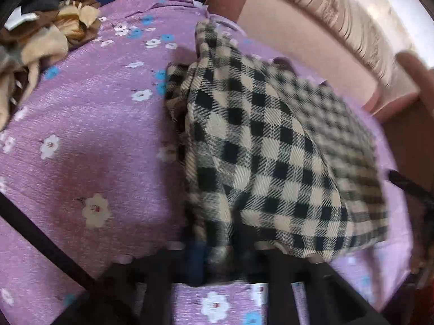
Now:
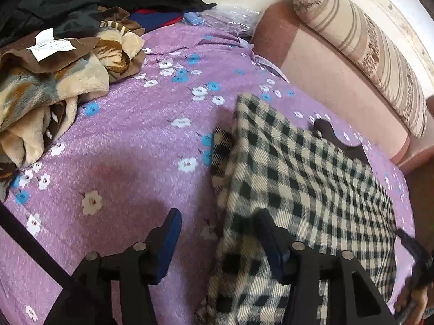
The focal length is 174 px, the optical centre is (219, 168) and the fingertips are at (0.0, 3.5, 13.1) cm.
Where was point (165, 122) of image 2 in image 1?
[120, 67]
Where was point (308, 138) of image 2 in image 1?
[273, 69]
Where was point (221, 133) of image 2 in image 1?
[175, 65]
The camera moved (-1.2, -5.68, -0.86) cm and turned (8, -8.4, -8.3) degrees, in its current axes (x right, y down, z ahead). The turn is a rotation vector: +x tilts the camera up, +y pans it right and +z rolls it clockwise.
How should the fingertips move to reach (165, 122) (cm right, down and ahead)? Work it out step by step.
In image 1: (120, 67)
Lens distortion: too large to triangulate
Depth by eye ~ 19.6 cm
Right of the camera ~ -6.4 cm
Down from the camera ~ -5.4 cm
From the fingertips = (right, down, depth) - fingertips = (-6.4, -5.4, 19.6) - (0.0, 3.5, 13.1) = (-6.4, -8.9, 6.5) cm
Would the fingertips close on that exact spot? no
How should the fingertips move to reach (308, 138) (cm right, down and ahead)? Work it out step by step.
In image 1: (273, 69)
Lens distortion: too large to triangulate
Depth by eye ~ 21.0 cm
Right of the camera ~ 12.0 cm
Down from the camera ~ -4.0 cm
From the fingertips = (right, down, depth) - fingertips = (12.0, -4.0, 21.0) - (0.0, 3.5, 13.1) = (12.0, -7.5, 7.9) cm
Would the fingertips close on that exact spot? no
